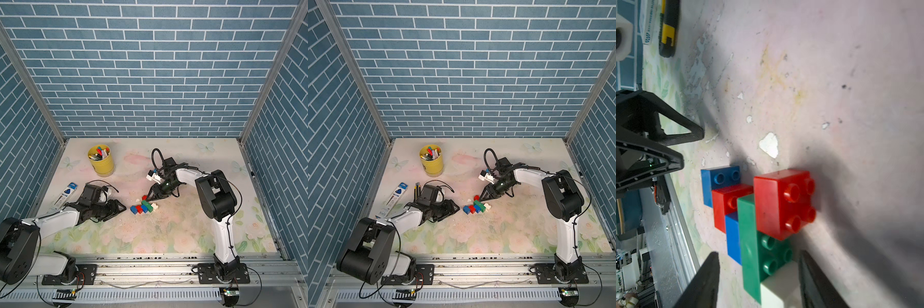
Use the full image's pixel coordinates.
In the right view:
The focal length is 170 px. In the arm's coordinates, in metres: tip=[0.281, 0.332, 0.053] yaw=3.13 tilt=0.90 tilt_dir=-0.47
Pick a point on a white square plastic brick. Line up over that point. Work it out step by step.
White square plastic brick: pixel (780, 291)
Where the gripper would land: (772, 245)
Gap right in the image ≈ 0.008 m
Gap up in the image ≈ -0.021 m
Image right, in the arm's axes = (cos(yaw), sin(yaw)) = (cos(3.13), sin(3.13)) = (-1.000, 0.012)
Image up, in the arm's axes = (-sin(yaw), cos(yaw)) = (-0.012, -1.000)
Move = gap right × image right + gap up × image up = 0.008 × (-1.000, 0.012) + (-0.021) × (-0.012, -1.000) = (-0.008, 0.021) m
Goal = tip + move = (0.281, 0.332) + (-0.008, 0.021) = (0.273, 0.353) m
Length of the move = √((-0.008)² + 0.021²) = 0.022 m
Lined up before the move (within 0.02 m)? 0.022 ≥ 0.02, so no
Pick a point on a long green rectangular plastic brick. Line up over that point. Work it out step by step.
Long green rectangular plastic brick: pixel (747, 234)
Where the gripper would land: (772, 245)
Gap right in the image ≈ -0.015 m
Gap up in the image ≈ 0.002 m
Image right, in the arm's axes = (cos(yaw), sin(yaw)) = (cos(3.13), sin(3.13)) = (-1.000, 0.012)
Image up, in the arm's axes = (-sin(yaw), cos(yaw)) = (-0.012, -1.000)
Move = gap right × image right + gap up × image up = -0.015 × (-1.000, 0.012) + 0.002 × (-0.012, -1.000) = (0.015, -0.002) m
Goal = tip + move = (0.281, 0.332) + (0.015, -0.002) = (0.296, 0.330) m
Length of the move = √(0.015² + (-0.002)²) = 0.015 m
Lined up before the move (within 0.02 m)? 0.015 < 0.02, so yes
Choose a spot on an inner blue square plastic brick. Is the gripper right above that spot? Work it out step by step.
Inner blue square plastic brick: pixel (733, 239)
Where the gripper would land: (772, 245)
Gap right in the image ≈ -0.035 m
Gap up in the image ≈ -0.010 m, ignoring height (the point only appears above the landing spot because of the viewpoint)
Image right, in the arm's axes = (cos(yaw), sin(yaw)) = (cos(3.13), sin(3.13)) = (-1.000, 0.012)
Image up, in the arm's axes = (-sin(yaw), cos(yaw)) = (-0.012, -1.000)
Move = gap right × image right + gap up × image up = -0.035 × (-1.000, 0.012) + (-0.010) × (-0.012, -1.000) = (0.035, 0.010) m
Goal = tip + move = (0.281, 0.332) + (0.035, 0.010) = (0.316, 0.342) m
Length of the move = √(0.035² + 0.010²) = 0.036 m
Lined up (within 0.02 m)? 0.036 ≥ 0.02, so no
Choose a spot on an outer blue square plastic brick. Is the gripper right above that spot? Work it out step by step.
Outer blue square plastic brick: pixel (719, 177)
Where the gripper would land: (772, 245)
Gap right in the image ≈ -0.066 m
Gap up in the image ≈ 0.027 m
Image right, in the arm's axes = (cos(yaw), sin(yaw)) = (cos(3.13), sin(3.13)) = (-1.000, 0.012)
Image up, in the arm's axes = (-sin(yaw), cos(yaw)) = (-0.012, -1.000)
Move = gap right × image right + gap up × image up = -0.066 × (-1.000, 0.012) + 0.027 × (-0.012, -1.000) = (0.066, -0.028) m
Goal = tip + move = (0.281, 0.332) + (0.066, -0.028) = (0.347, 0.304) m
Length of the move = √(0.066² + (-0.028)²) = 0.072 m
Lined up (within 0.02 m)? 0.072 ≥ 0.02, so no
